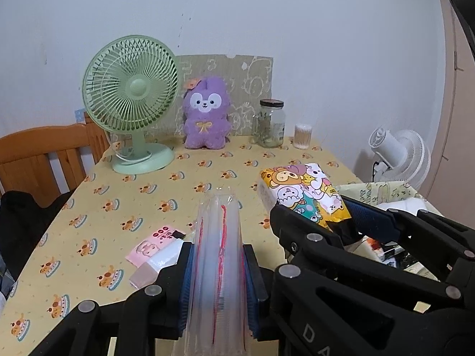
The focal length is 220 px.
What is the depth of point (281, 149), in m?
0.644
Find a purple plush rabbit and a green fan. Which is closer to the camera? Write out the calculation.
Purple plush rabbit: at (207, 102), depth ~ 60.0 cm
Green fan: at (132, 79), depth ~ 37.4 cm
Comparison: 37.4 < 60.0
Closer: green fan
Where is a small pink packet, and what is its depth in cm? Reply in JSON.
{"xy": [161, 237], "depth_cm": 32.2}
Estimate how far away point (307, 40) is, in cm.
57.4
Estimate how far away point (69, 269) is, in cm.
26.8
